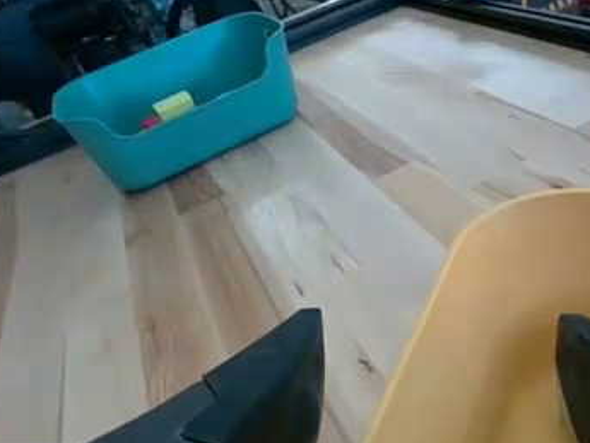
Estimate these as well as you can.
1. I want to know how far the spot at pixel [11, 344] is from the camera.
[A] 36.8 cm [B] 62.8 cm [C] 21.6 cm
A
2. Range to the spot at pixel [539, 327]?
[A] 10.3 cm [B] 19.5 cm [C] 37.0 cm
B
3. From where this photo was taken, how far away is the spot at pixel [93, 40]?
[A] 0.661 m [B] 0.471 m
A
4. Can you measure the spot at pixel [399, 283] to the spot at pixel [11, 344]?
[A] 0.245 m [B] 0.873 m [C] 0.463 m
A
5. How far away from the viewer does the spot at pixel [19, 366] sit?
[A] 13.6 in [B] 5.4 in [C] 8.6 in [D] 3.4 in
A
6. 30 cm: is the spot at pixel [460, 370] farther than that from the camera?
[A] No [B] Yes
A
